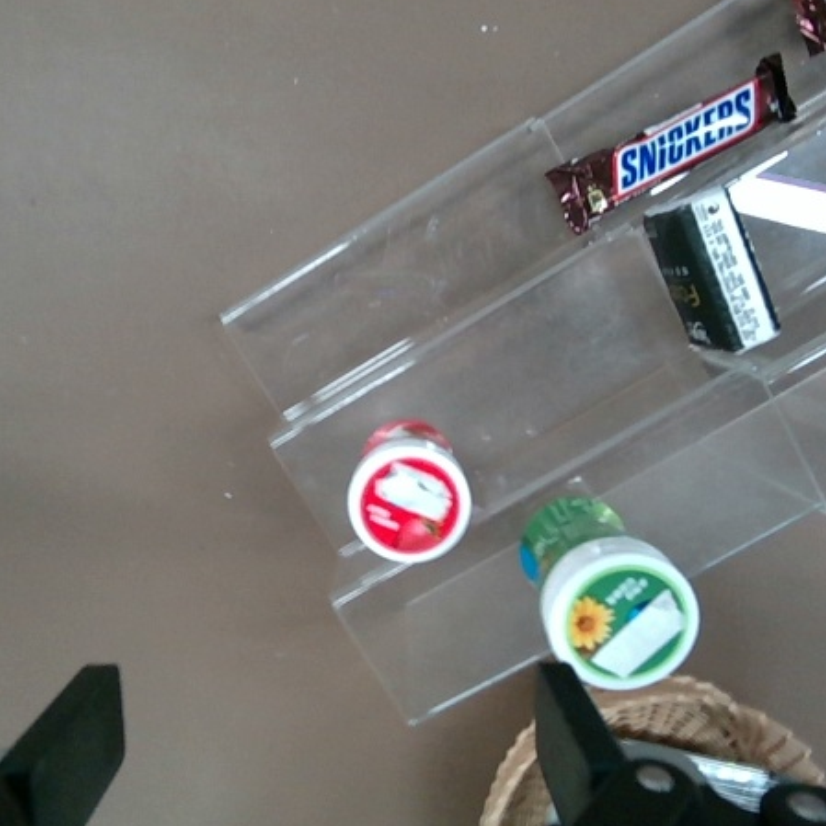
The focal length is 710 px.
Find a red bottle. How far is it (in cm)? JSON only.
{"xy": [409, 493], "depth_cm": 31.5}
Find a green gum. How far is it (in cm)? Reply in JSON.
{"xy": [611, 596], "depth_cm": 25.6}
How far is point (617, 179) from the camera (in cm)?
41.0
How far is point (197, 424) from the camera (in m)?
0.492
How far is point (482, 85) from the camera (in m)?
0.448
